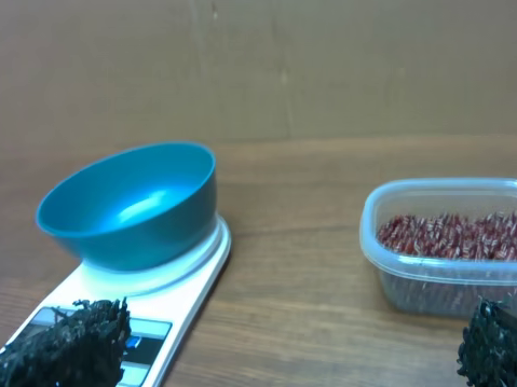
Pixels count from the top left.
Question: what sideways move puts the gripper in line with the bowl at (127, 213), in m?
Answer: 0.201m to the left

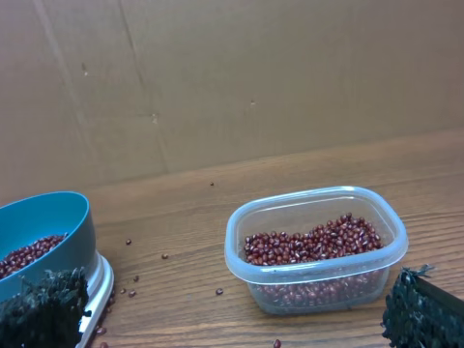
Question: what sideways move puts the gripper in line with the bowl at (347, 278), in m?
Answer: 0.088m to the right

